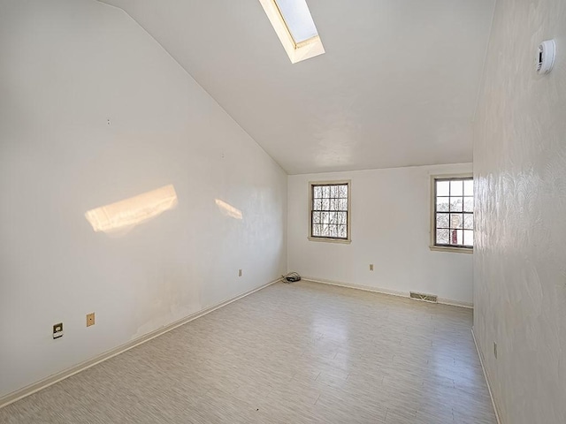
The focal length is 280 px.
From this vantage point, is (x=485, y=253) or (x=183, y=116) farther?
(x=183, y=116)

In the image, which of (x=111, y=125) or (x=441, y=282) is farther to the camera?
(x=441, y=282)

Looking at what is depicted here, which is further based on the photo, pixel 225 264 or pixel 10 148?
pixel 225 264

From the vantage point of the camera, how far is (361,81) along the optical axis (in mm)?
3117

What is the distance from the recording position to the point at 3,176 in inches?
79.2

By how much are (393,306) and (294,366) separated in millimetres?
2137

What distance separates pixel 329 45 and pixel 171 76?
6.03 ft

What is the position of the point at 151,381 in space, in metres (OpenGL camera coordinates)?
(-1.07, -1.38, -2.27)

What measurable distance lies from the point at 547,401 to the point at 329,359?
181 centimetres

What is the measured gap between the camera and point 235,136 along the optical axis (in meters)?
4.25

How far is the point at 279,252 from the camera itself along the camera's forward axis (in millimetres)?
5465

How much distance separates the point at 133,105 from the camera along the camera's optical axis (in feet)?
9.40

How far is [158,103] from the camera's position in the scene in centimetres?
311

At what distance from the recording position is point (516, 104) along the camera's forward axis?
149 cm

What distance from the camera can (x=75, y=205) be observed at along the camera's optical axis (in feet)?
7.88

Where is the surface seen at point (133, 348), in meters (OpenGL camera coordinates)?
(-1.51, -1.38, -2.81)

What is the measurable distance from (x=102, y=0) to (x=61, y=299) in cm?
271

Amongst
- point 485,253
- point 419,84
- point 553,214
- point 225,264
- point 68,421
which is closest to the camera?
point 553,214

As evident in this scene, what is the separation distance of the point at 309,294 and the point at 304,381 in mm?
2308

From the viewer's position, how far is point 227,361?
256 cm

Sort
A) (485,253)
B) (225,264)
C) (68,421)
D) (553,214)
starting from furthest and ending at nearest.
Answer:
(225,264) → (485,253) → (68,421) → (553,214)

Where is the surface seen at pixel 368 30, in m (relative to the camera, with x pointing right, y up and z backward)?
(0.79, 1.68, -2.57)

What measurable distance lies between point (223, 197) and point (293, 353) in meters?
2.29
